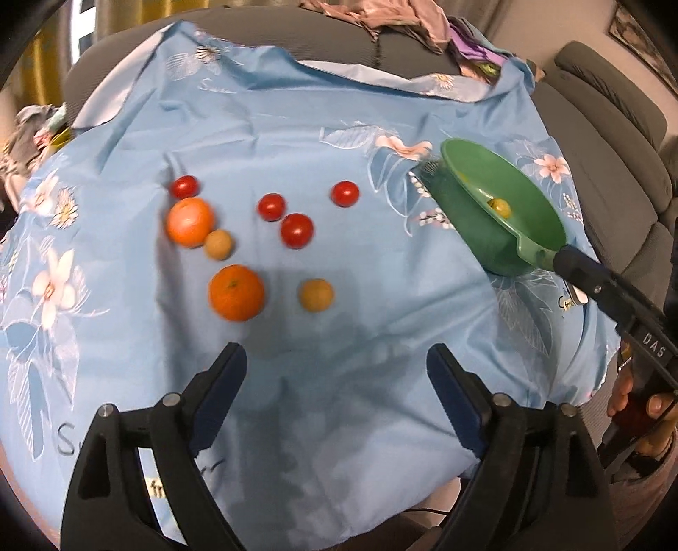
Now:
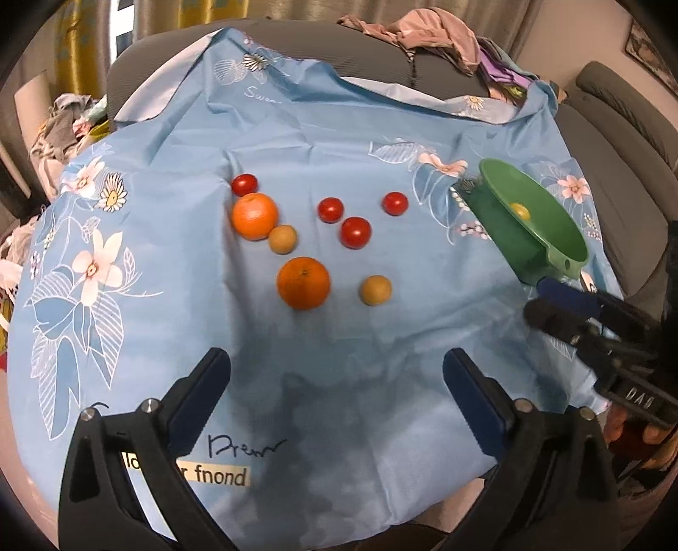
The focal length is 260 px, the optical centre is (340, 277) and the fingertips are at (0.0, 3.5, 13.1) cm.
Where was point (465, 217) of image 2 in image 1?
[424, 204]
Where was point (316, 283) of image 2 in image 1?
[246, 294]
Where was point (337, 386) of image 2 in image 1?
[274, 404]
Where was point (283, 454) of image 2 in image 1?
[221, 475]
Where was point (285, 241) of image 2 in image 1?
[220, 248]
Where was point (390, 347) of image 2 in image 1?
[333, 358]
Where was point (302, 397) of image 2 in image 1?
[238, 417]
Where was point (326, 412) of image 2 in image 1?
[263, 432]
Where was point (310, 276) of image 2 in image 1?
[239, 287]
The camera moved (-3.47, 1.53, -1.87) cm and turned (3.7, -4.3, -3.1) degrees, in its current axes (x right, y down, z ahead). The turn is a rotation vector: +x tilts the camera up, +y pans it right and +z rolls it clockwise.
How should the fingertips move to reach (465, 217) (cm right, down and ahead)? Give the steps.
In image 1: (424, 204)
Lens distortion: too large to triangulate
Depth by eye ≈ 28.3 cm
Right of the camera ≈ 15.1 cm
Down from the camera ≈ -7.2 cm
From the fingertips = (right, down, depth) - fingertips = (15.1, -7.2, 28.3) - (0.0, 3.5, 13.1) = (15.1, -10.7, 15.2) cm
Would the fingertips close on that exact spot? no
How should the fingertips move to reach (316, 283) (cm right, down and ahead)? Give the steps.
In image 1: (246, 294)
Lens distortion: too large to triangulate
Depth by eye ≈ 19.2 cm
Right of the camera = (x - centre x) · depth / focal length = (316 - 340) · 19.2 / 260 = -1.8 cm
Down from the camera = (y - centre y) · depth / focal length = (283 - 277) · 19.2 / 260 = 0.4 cm
From the fingertips = (right, down, depth) - fingertips = (-1.8, 0.4, 19.2) - (0.0, 3.5, 13.1) = (-1.8, -3.1, 6.1) cm
Would the fingertips close on that exact spot? no
